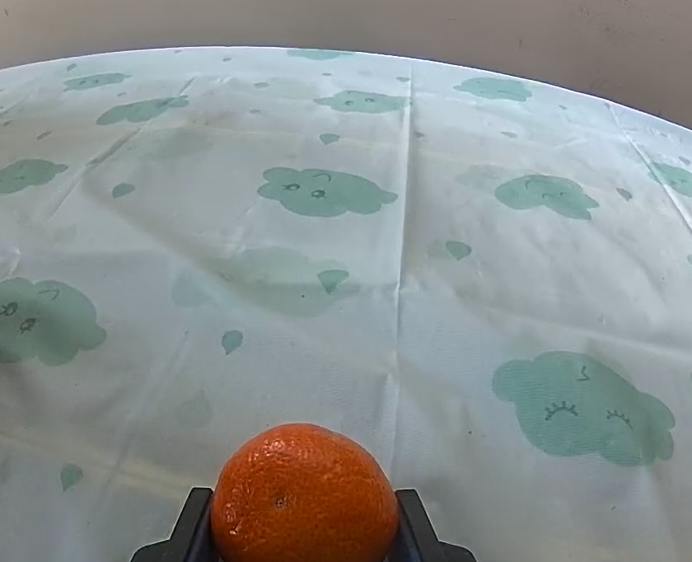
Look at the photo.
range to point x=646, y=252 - 9.0 in
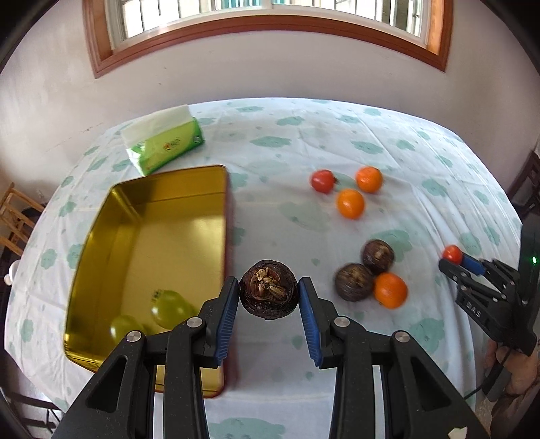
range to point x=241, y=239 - 9.2 in
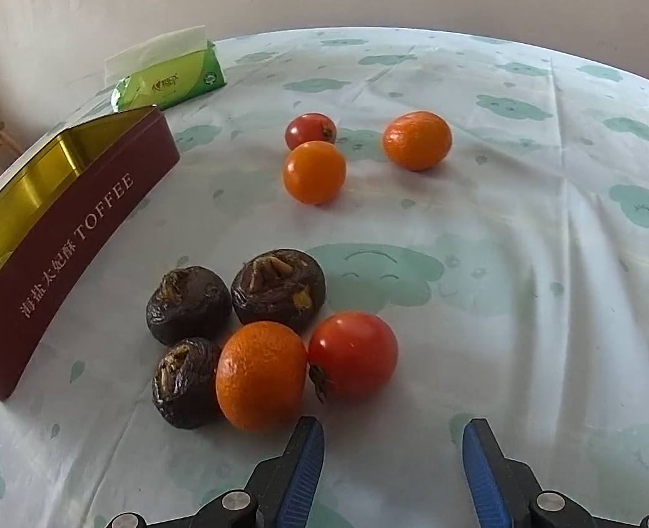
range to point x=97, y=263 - 8.9 in
